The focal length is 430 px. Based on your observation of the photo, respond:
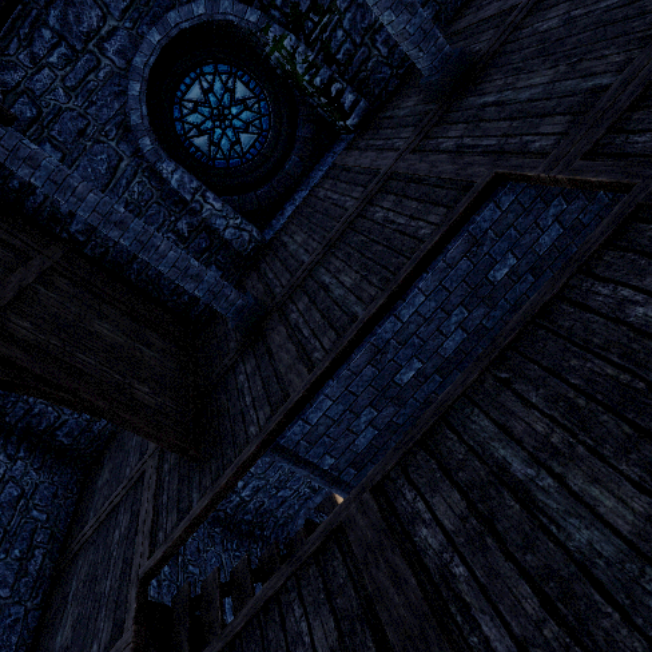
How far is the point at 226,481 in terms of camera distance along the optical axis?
4.81 m

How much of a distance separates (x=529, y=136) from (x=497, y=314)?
6.05 feet

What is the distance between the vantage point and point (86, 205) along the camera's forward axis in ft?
17.7

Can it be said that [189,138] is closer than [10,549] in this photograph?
No

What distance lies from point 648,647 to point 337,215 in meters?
6.09

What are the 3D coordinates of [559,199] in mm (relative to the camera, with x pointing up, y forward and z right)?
(1322, 4548, 2418)

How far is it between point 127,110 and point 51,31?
153 cm

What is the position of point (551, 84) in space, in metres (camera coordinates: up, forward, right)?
(2.51, 4.50, 2.33)

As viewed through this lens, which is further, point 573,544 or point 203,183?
point 203,183

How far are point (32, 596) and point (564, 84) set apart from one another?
10145 millimetres

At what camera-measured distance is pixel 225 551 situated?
424 inches

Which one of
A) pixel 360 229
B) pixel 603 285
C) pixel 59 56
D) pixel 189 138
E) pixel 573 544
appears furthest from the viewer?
pixel 189 138

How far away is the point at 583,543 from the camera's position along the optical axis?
83.0 inches

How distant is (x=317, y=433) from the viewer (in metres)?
4.81

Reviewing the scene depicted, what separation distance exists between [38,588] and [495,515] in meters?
7.96

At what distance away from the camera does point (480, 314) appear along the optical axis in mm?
4826

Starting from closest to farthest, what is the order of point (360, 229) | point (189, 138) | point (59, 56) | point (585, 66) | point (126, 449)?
point (585, 66)
point (360, 229)
point (59, 56)
point (126, 449)
point (189, 138)

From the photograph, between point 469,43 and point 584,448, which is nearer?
point 584,448

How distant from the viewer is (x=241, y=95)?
885cm

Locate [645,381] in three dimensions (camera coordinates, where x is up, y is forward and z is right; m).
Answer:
(-0.28, 2.31, 1.65)

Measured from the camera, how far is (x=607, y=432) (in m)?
2.30

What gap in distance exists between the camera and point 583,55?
437 centimetres

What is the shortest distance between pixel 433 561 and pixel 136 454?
6552 mm
